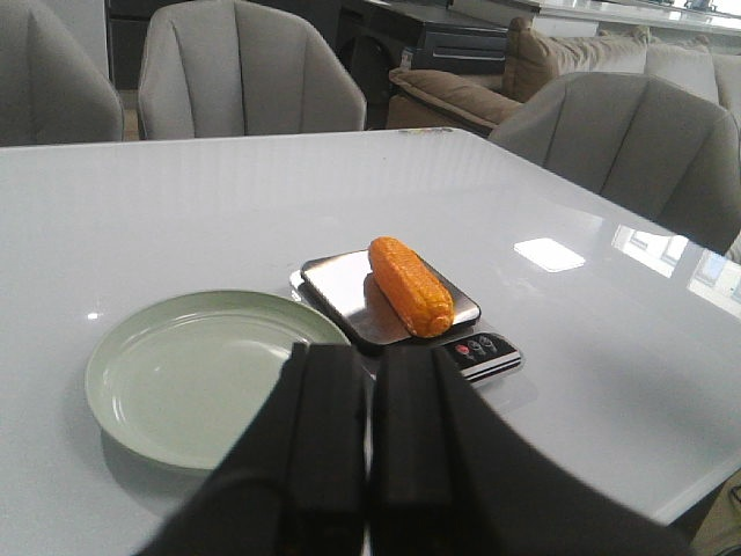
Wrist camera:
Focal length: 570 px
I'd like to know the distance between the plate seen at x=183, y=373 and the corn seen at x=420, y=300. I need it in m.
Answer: 0.198 meters
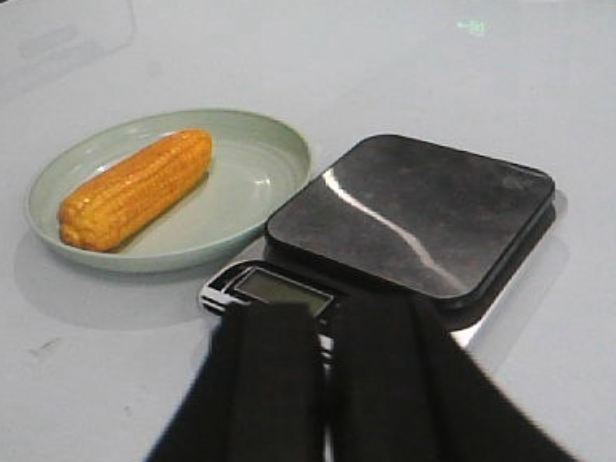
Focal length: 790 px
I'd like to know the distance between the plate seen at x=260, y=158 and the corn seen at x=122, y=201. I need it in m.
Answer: 0.125 meters
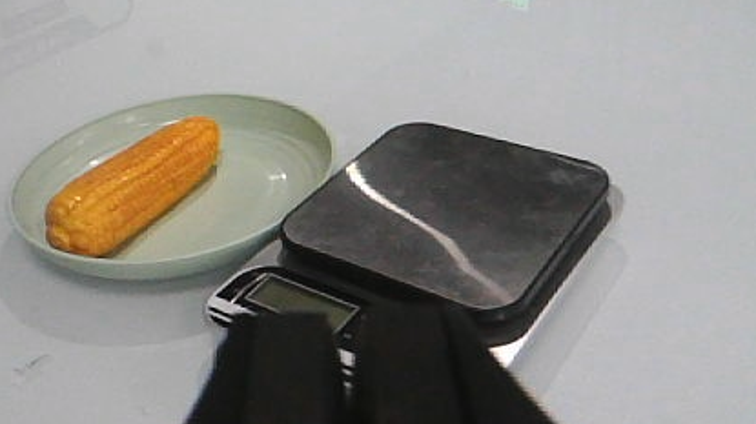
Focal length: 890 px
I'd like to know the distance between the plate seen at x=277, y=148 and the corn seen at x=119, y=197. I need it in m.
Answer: 0.126 meters
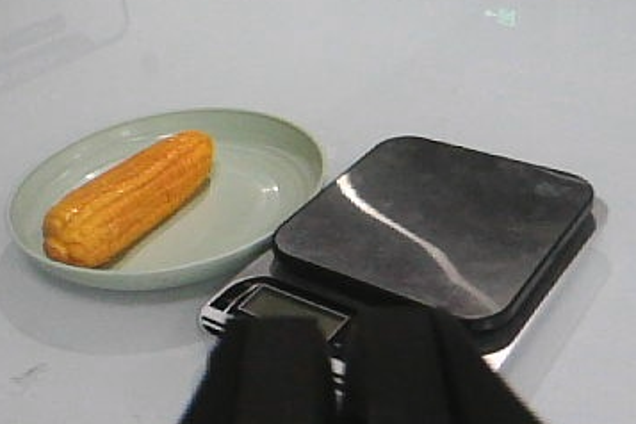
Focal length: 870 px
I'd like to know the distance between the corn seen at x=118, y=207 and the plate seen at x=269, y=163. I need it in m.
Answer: 0.123 meters
